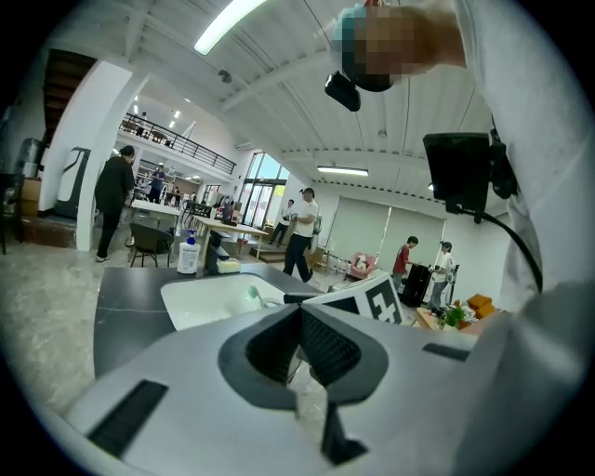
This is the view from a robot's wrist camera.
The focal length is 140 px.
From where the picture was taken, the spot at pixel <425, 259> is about 3.07 meters away.
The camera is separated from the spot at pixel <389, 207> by 3.61 meters.
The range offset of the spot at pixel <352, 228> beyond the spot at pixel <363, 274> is 0.61 meters.
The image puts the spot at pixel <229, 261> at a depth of 0.59 meters.
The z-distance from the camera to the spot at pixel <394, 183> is 2.93 meters.
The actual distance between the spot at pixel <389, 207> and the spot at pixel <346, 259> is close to 2.00 meters.
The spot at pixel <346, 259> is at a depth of 4.09 meters.
